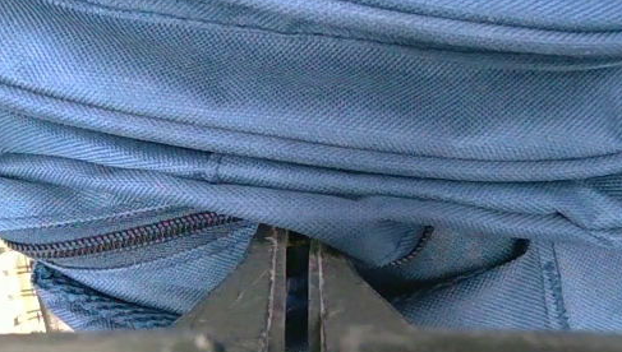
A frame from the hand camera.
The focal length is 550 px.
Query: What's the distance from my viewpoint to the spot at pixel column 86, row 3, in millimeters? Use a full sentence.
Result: The distance between the lens and the spot at pixel column 86, row 3 is 118 millimeters.
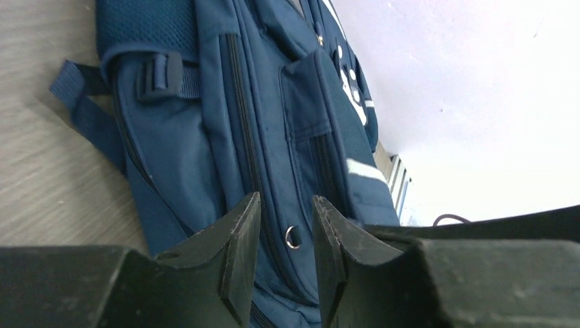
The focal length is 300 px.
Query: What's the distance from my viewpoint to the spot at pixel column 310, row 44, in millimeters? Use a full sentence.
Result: The distance between the lens and the spot at pixel column 310, row 44 is 250 millimeters.
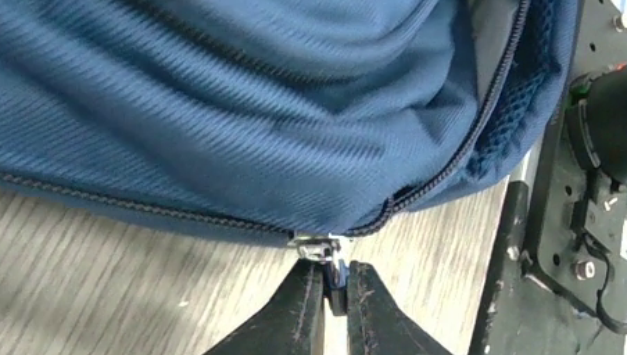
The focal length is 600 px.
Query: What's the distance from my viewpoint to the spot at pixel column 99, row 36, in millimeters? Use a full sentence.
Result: The distance between the lens and the spot at pixel column 99, row 36 is 125 millimeters.
